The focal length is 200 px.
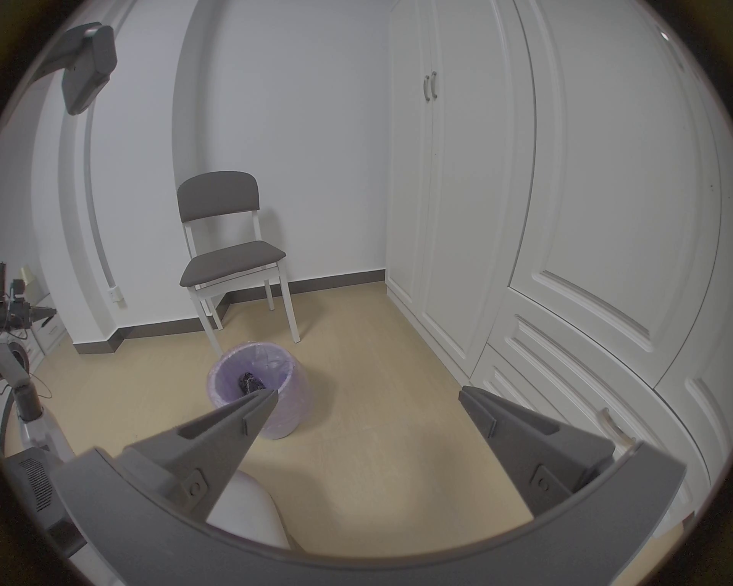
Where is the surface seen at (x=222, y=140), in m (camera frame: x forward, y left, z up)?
(0.767, 0.793, 0.843)

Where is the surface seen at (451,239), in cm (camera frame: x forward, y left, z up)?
(61.8, -28.6, 18.2)

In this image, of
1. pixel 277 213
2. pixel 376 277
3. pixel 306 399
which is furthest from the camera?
pixel 376 277

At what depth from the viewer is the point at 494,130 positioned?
349 millimetres

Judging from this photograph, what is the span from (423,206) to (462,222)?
23.5cm

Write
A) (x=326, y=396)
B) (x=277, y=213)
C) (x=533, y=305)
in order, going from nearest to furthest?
1. (x=533, y=305)
2. (x=326, y=396)
3. (x=277, y=213)

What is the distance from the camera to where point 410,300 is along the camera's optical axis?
97.2cm

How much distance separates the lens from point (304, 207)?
3.616 ft

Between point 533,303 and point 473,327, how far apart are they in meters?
0.236

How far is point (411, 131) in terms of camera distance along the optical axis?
675 millimetres

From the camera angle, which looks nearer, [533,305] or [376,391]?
[533,305]

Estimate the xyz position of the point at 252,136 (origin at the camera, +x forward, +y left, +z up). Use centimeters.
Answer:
(81.4, 62.9, 86.8)

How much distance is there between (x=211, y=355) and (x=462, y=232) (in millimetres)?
1178

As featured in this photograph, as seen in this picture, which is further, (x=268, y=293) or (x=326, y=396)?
(x=268, y=293)

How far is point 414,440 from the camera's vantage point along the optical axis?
512 millimetres

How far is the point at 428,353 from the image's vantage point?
84.3 centimetres

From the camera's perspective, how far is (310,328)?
1.003 m

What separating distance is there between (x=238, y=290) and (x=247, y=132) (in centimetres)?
97.0

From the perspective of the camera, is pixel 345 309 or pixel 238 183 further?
pixel 345 309

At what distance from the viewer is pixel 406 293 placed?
3.307ft

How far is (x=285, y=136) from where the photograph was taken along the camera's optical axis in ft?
2.874

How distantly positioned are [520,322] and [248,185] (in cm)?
118.7

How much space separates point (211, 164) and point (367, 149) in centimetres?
91.9
